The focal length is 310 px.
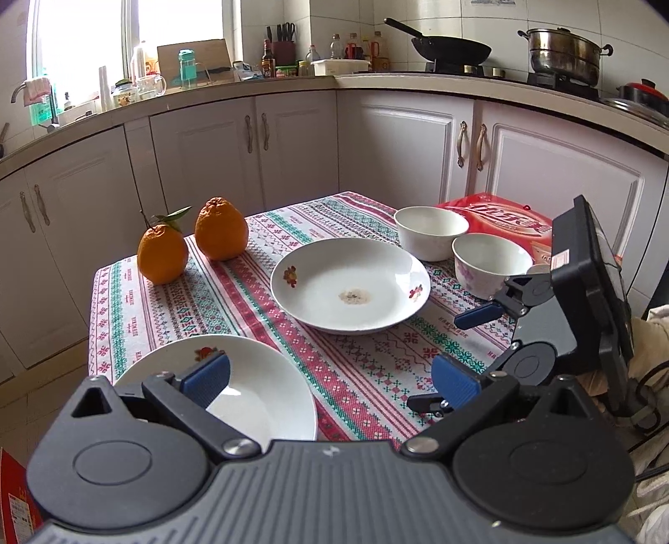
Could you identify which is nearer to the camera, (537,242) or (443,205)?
(537,242)

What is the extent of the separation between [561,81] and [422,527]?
1.08 m

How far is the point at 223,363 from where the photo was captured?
4.91 inches

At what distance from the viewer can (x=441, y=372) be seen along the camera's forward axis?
0.404ft

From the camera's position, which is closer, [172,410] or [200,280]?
[172,410]

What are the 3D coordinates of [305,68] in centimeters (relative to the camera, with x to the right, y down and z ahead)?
(-12.1, -100.5, 122.5)

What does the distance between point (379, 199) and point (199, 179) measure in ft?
2.28

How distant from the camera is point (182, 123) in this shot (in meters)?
0.84

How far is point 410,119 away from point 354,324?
875 mm

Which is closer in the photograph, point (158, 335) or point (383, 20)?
point (158, 335)

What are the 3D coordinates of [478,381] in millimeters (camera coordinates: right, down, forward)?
(51, 35, 96)

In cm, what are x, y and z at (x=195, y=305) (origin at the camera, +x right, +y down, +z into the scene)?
(-16.9, 3.0, 36.3)

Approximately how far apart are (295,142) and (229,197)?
1.119 feet

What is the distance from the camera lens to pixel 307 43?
119.2 centimetres

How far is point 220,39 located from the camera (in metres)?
1.11

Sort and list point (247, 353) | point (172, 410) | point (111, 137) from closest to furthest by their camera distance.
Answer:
1. point (172, 410)
2. point (247, 353)
3. point (111, 137)

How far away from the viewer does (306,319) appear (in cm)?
33.7

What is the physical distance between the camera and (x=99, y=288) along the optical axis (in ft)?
1.30

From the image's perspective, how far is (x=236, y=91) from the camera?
34.45 inches

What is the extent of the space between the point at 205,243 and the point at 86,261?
770 mm

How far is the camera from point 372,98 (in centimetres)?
101.4

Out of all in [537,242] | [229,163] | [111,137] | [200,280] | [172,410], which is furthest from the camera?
[229,163]

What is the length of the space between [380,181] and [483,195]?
0.53m
